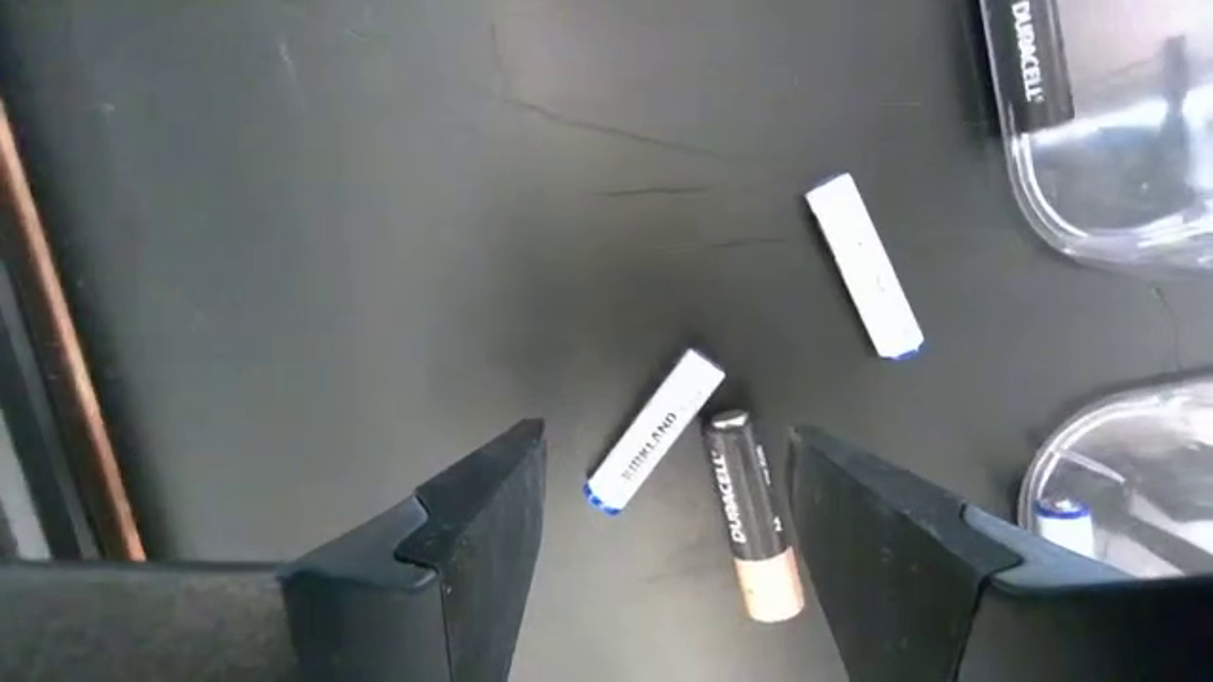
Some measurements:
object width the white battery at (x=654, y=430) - 1.1 centimetres
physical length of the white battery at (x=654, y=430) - 4.6 centimetres
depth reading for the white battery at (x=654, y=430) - 14.6 centimetres
